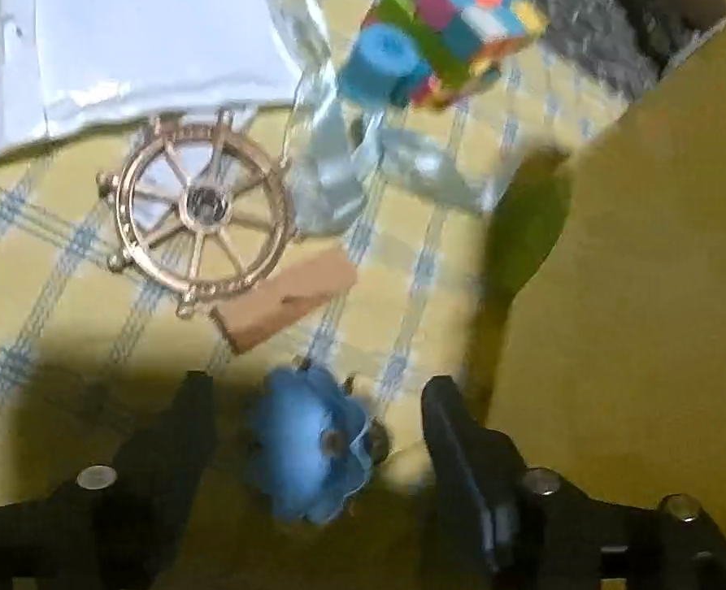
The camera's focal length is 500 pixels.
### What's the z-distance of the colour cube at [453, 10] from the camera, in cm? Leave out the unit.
17.8

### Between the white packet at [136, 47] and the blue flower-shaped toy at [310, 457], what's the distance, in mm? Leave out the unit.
155

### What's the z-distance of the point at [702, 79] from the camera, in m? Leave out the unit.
0.115

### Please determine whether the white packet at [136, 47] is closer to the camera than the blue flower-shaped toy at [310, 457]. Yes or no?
No.

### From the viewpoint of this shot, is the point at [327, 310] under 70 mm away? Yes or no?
No.

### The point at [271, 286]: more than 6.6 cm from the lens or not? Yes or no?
Yes.

